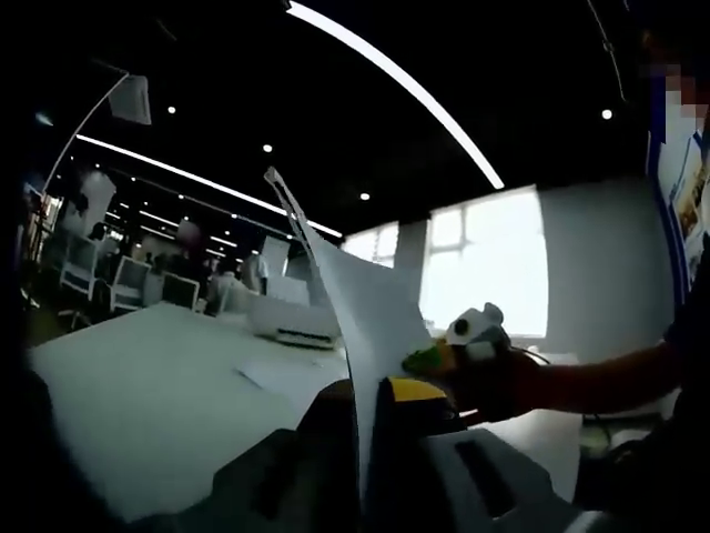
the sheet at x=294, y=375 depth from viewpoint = 377 millimeters
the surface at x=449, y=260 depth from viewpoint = 3001 millimeters
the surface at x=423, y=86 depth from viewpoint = 1364 millimeters
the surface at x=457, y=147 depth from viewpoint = 2453 millimeters
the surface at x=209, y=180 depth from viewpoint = 3043 millimeters
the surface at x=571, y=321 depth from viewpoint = 1573 millimeters
